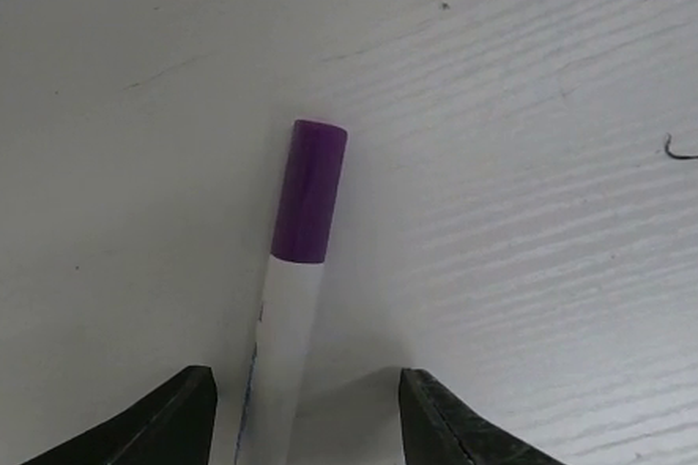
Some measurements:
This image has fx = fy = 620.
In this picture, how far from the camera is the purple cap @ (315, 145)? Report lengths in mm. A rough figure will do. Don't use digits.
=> One hundred thirty-one millimetres.
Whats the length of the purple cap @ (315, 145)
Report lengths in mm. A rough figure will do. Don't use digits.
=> Thirty millimetres.
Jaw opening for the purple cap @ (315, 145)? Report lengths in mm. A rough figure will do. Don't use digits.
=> Twelve millimetres.
